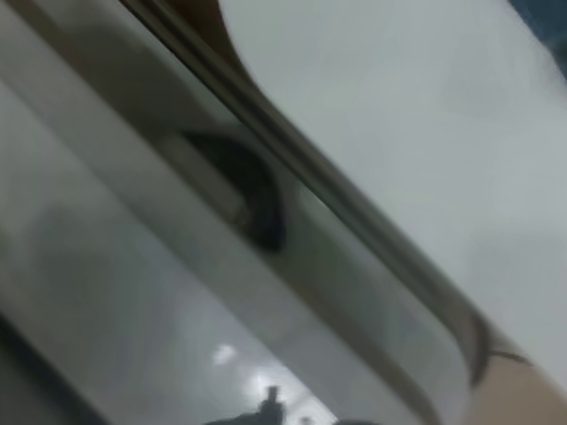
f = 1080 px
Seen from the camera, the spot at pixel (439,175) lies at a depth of 26.2 cm.
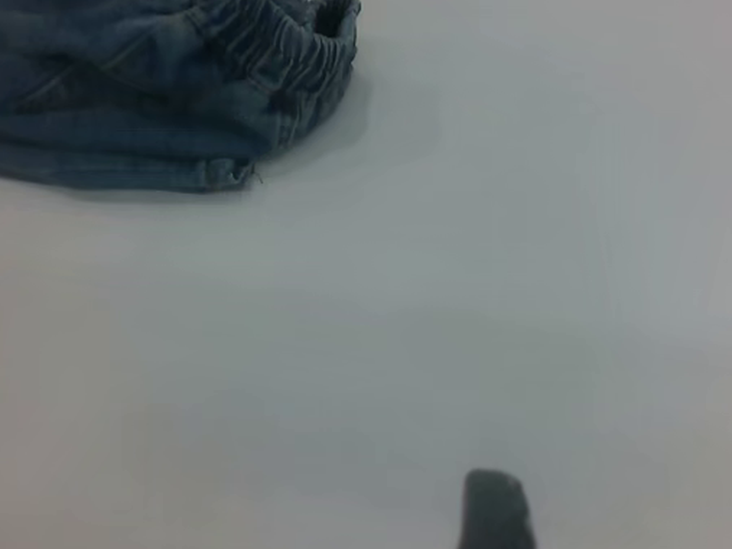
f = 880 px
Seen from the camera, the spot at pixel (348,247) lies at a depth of 49.9 cm.
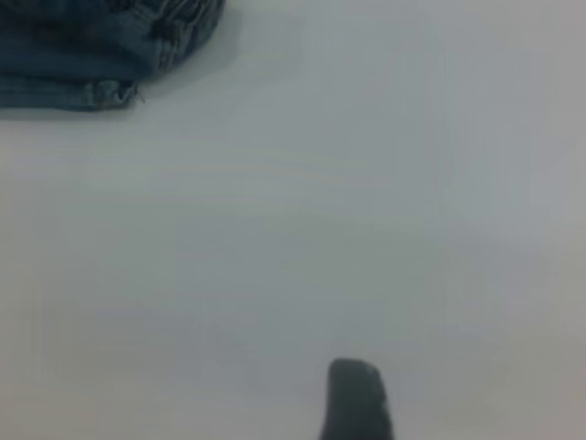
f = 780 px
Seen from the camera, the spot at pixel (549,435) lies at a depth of 41.3 cm.
